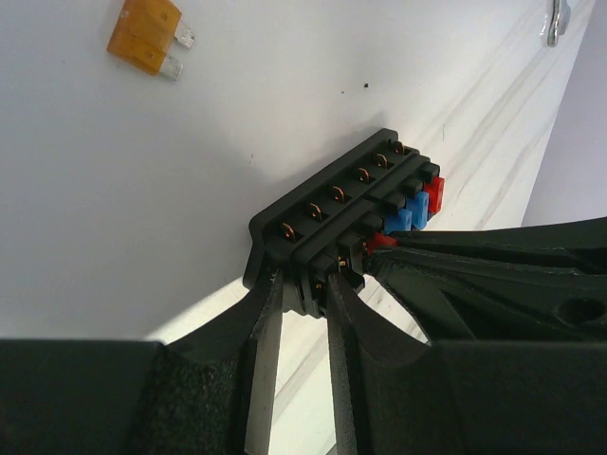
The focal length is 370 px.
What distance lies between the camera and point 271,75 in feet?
0.42

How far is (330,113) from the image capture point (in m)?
0.16

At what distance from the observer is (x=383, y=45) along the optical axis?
166 millimetres

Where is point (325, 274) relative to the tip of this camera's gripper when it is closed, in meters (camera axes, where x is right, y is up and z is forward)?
(0.014, 0.002, -0.016)

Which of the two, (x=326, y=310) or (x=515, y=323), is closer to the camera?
(x=515, y=323)

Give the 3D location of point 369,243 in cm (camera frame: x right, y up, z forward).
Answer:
(2.7, -0.6, 15.3)

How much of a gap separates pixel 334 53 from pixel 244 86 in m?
0.05

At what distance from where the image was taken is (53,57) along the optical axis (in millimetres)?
82

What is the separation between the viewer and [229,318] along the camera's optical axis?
0.10 metres

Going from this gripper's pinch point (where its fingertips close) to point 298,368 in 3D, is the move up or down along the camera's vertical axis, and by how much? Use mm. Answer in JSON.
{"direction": "down", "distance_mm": 63}

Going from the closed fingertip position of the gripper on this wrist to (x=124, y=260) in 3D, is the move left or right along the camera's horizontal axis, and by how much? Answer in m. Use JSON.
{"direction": "left", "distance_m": 0.048}

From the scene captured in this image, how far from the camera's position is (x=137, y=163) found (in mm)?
104

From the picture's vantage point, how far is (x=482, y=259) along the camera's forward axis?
0.13 metres

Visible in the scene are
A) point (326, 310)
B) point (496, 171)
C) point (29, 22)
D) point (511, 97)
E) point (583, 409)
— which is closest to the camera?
point (583, 409)

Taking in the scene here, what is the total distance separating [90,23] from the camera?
8.4 cm

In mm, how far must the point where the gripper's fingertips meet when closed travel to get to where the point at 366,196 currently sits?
48

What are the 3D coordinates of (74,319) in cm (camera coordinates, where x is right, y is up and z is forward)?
(-6.7, -2.6, 10.7)

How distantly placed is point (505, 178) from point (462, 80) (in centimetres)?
20.9

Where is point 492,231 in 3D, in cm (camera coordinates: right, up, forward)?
(6.6, -0.1, 12.9)

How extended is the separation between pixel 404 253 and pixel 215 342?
0.08 meters

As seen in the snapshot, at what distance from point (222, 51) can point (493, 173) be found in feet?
1.09

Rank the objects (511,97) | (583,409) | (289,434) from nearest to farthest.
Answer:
1. (583,409)
2. (289,434)
3. (511,97)

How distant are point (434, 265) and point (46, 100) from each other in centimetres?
11.9

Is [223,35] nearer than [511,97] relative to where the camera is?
Yes

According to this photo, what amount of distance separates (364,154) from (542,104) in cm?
36.1

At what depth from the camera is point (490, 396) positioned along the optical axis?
1.38 inches

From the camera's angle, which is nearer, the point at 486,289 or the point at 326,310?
the point at 486,289
